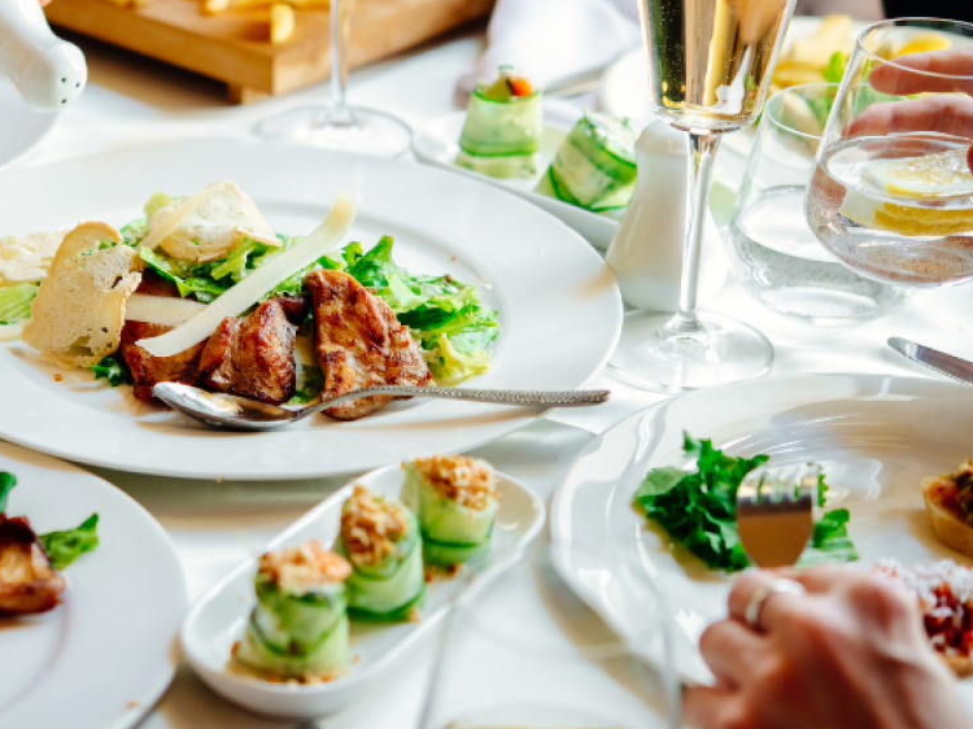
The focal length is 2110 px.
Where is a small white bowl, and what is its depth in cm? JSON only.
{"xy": [367, 637], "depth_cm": 68.7}
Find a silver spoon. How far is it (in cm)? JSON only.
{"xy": [292, 414], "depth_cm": 80.1}
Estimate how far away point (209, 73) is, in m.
1.160
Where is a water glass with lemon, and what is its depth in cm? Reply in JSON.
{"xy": [921, 153], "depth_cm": 82.4}
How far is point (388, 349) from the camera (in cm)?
82.8
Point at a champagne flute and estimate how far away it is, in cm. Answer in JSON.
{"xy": [711, 36], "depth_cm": 82.4}
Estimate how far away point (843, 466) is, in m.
0.783
